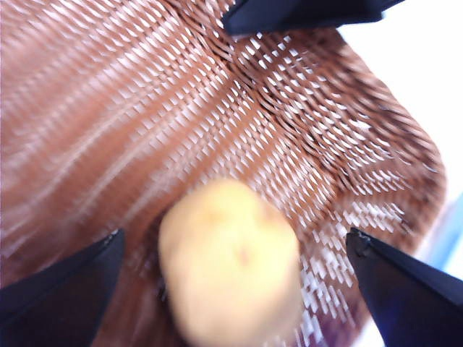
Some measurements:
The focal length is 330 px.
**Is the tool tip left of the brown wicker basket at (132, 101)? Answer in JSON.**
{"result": false}

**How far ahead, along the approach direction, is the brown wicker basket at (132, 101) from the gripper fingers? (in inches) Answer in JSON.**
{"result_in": 3.6}

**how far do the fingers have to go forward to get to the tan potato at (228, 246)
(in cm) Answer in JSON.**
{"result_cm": 0.7}

